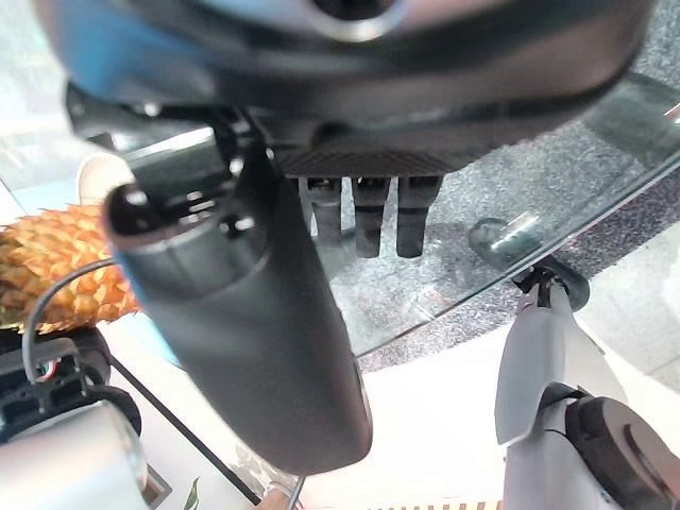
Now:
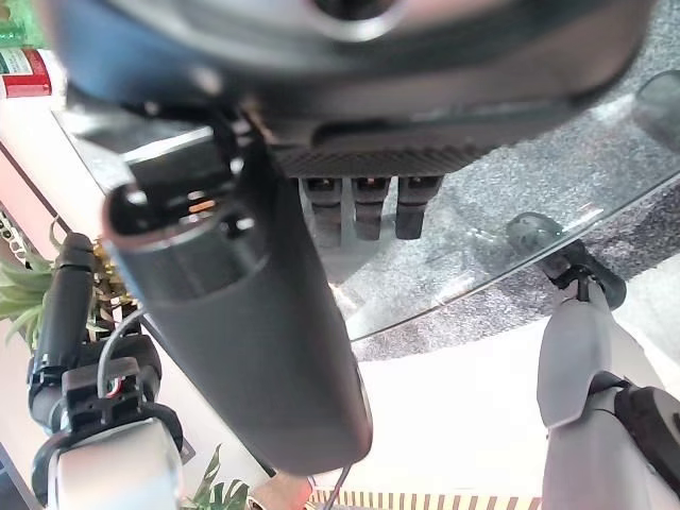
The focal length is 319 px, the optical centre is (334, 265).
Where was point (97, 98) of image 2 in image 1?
on the gripper
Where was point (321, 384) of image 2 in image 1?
on the gripper
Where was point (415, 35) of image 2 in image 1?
on the gripper
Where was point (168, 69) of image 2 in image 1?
on the gripper
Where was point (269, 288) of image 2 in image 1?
on the gripper
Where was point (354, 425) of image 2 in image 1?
on the gripper
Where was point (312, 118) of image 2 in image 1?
on the gripper
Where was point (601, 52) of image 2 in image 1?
on the gripper
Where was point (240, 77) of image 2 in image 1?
on the gripper
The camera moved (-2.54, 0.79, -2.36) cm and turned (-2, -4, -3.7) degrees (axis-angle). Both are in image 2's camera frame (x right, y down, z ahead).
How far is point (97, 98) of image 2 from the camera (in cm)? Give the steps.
Same point in image 1: it moves with the camera, so can't triangulate
Depth ≈ 5.0 cm
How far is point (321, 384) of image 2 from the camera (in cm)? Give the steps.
Same point in image 1: it moves with the camera, so can't triangulate
Depth ≈ 7.2 cm
